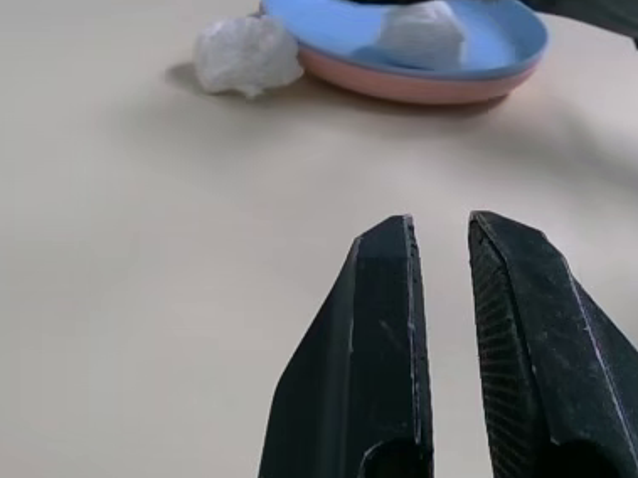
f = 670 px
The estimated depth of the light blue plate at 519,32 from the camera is 44 centimeters.
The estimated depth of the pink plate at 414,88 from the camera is 37 centimeters.
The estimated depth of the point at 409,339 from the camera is 7 centimeters.
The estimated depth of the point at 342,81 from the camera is 37 centimeters.
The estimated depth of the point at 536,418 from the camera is 6 centimeters.
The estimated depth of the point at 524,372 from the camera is 6 centimeters.
